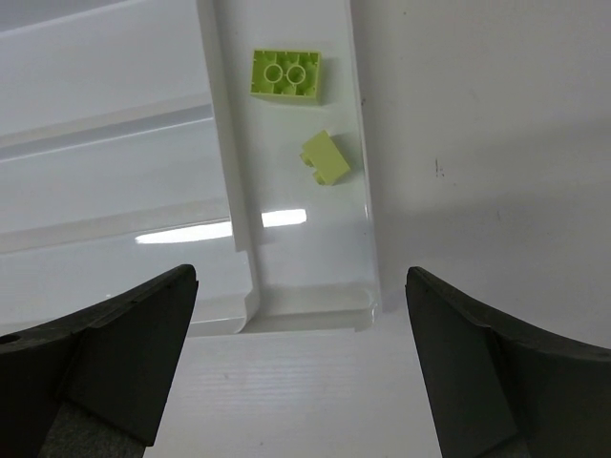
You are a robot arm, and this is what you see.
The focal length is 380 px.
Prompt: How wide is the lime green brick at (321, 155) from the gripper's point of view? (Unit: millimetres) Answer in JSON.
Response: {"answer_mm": 19}

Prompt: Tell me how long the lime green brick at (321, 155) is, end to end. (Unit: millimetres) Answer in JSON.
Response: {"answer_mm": 32}

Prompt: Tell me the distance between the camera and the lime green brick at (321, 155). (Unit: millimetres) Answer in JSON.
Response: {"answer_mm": 248}

